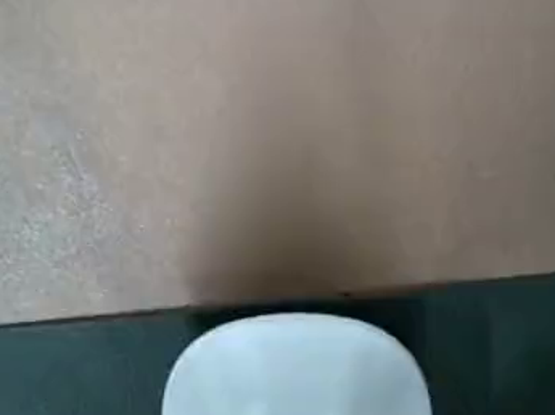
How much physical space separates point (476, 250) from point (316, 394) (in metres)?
0.046

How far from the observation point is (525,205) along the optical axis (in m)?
0.123

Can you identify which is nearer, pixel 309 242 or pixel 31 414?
pixel 309 242

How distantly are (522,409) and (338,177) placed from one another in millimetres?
74

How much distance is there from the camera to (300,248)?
133 millimetres

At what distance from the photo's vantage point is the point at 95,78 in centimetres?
12.4

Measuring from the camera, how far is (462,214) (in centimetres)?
12.5

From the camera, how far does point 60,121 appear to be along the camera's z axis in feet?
0.422

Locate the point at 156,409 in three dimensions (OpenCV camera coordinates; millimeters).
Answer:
(-30, 51, 155)

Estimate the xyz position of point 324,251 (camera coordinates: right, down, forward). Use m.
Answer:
(0.010, 0.010, 0.132)

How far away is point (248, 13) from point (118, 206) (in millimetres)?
48

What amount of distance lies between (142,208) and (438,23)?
2.72 inches

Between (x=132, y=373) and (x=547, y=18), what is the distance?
0.119 m

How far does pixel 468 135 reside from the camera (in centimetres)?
11.9

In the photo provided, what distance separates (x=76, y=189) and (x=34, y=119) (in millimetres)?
15

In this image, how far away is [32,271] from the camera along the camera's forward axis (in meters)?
0.143

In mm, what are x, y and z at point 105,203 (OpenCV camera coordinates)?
(-35, 0, 135)

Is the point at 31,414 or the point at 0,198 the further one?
the point at 31,414

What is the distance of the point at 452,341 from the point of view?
0.448ft

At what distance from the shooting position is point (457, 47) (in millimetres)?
113

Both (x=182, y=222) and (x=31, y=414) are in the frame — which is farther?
(x=31, y=414)
